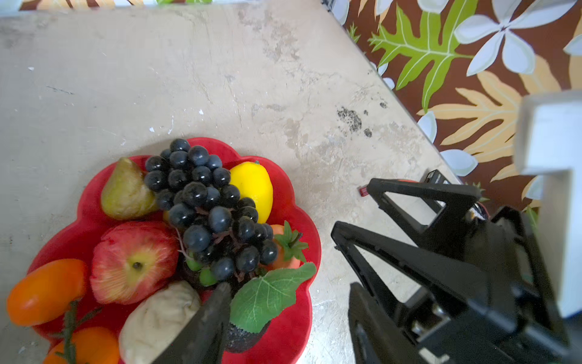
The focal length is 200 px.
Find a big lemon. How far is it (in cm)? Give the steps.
Location: (249, 176)
Edge pixels: (239, 164), (271, 208)
Apparent size = √((271 − 239)² + (208 − 164)²) = 54 px
Actual size ≈ 5.9 cm
Depth = focal length × actual size ÷ apparent size = 200 × 5.9 ÷ 54 = 21.9 cm
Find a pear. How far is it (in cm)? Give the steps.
Location: (128, 200)
Edge pixels: (101, 202), (143, 182)
Apparent size = √((143 − 101)² + (202 − 182)²) = 47 px
Actual size ≈ 4.1 cm
Depth = focal length × actual size ÷ apparent size = 200 × 4.1 ÷ 47 = 17.4 cm
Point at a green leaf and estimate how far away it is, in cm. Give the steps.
Location: (265, 294)
Edge pixels: (259, 277), (285, 308)
Apparent size = √((285 − 259)² + (308 − 277)²) = 40 px
Actual size ≈ 2.9 cm
Depth = focal length × actual size ÷ apparent size = 200 × 2.9 ÷ 40 = 14.5 cm
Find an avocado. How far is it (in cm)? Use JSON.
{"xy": [241, 340], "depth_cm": 16.5}
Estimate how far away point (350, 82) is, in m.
0.451
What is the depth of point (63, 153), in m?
0.244
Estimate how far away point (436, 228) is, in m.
0.169
